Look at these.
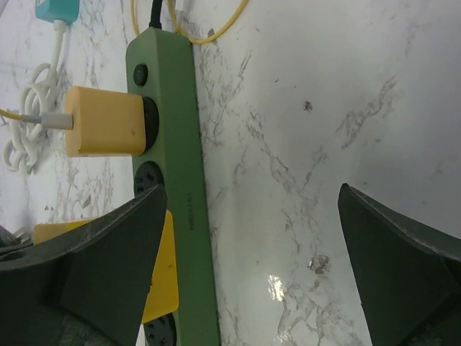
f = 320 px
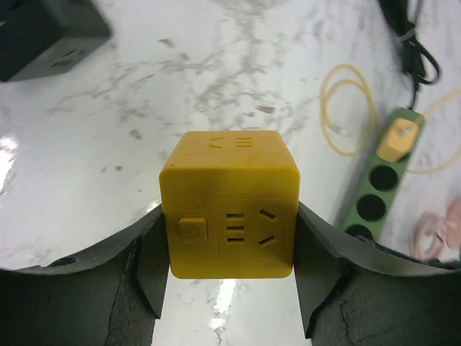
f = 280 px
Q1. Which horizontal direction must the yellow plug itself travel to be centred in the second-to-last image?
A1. Right

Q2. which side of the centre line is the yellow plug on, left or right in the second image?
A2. Right

